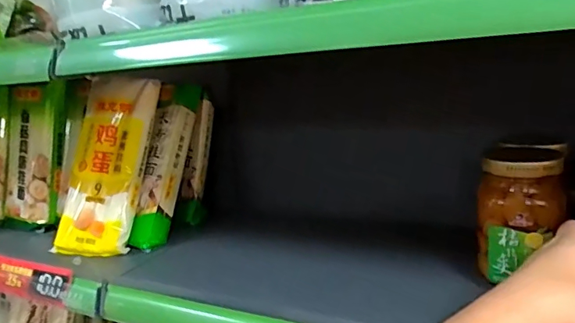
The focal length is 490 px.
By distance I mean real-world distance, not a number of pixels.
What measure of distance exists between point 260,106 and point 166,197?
220 mm

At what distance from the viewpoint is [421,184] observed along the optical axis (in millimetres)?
917

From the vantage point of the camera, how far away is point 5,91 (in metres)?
0.82

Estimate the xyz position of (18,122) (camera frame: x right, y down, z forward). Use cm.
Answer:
(-44.5, -6.4, 81.4)

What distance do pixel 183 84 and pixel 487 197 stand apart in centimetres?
45.0

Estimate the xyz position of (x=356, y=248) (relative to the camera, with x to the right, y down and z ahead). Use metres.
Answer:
(0.128, 0.162, 0.914)

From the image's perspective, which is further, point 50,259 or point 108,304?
point 50,259

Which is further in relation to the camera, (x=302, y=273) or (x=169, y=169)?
(x=302, y=273)

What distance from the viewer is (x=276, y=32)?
1.343 feet

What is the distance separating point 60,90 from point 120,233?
0.900ft

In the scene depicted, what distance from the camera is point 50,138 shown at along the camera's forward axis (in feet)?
2.59

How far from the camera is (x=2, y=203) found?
0.82 metres

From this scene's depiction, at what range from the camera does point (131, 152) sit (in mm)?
684

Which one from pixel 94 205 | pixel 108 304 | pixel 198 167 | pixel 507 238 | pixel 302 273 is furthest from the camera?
pixel 302 273

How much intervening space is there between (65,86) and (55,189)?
16.6 centimetres

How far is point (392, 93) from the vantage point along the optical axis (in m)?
0.89

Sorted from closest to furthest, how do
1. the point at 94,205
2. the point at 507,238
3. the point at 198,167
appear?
the point at 507,238, the point at 94,205, the point at 198,167

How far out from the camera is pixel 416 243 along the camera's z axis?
0.92m

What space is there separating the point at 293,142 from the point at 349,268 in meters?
0.26

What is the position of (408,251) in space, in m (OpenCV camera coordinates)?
(0.226, 0.169, 0.922)

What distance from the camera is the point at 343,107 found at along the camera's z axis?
2.853 feet

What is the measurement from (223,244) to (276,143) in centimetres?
18.9

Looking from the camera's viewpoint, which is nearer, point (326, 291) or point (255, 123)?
point (255, 123)
